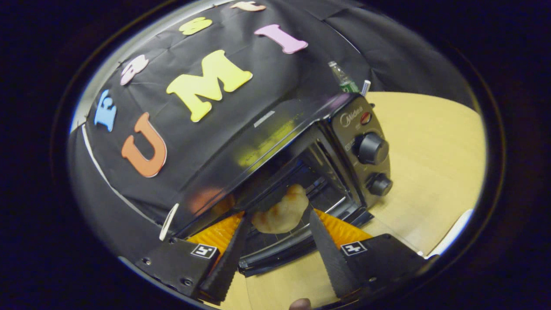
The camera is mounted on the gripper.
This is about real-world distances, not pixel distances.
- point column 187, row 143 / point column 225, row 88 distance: 321 millimeters
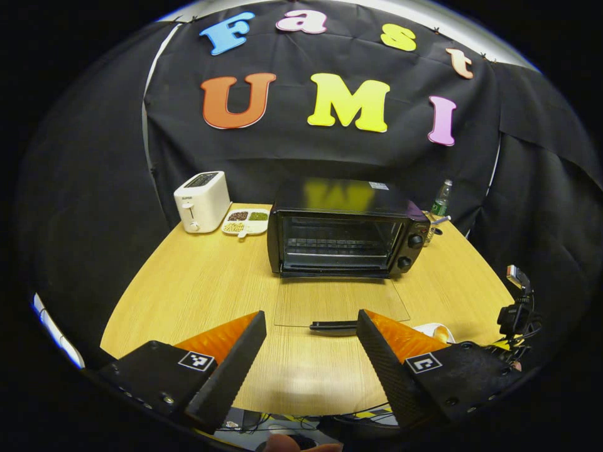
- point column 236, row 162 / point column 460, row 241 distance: 927 millimeters
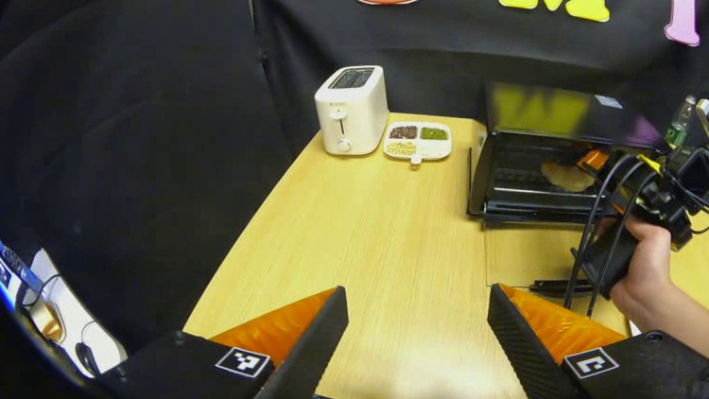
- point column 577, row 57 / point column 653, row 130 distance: 408 millimeters
